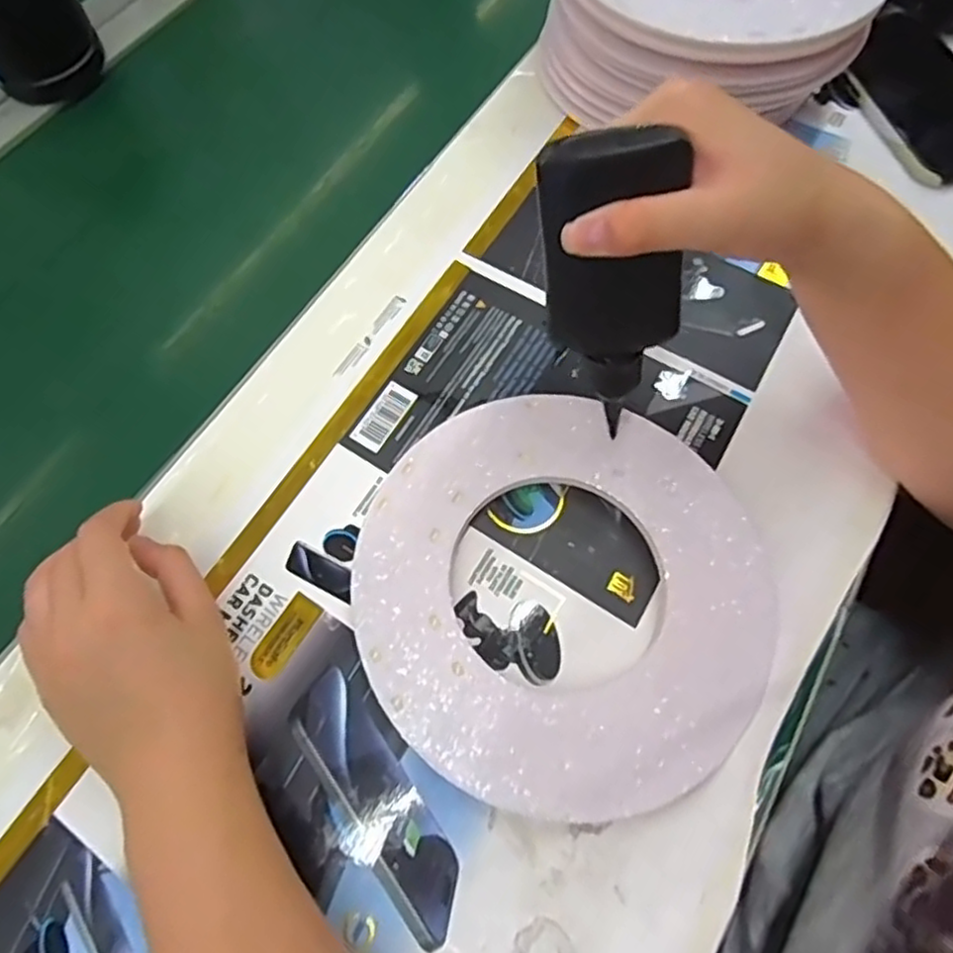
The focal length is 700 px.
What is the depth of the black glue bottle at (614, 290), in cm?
28.6
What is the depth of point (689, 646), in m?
0.333
